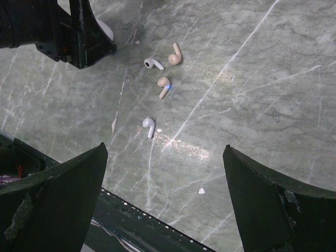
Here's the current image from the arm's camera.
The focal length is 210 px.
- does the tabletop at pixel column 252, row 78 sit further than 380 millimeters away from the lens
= no
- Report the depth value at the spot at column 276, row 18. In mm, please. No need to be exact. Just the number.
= 241
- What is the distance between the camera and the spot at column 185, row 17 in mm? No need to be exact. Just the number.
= 288
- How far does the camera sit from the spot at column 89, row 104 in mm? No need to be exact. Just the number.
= 371
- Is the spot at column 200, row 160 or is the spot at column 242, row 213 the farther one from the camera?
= spot at column 200, row 160
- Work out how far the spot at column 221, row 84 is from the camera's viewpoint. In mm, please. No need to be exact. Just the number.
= 271
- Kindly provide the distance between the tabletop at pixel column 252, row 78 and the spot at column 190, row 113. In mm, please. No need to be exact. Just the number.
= 92
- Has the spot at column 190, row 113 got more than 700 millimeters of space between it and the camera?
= no
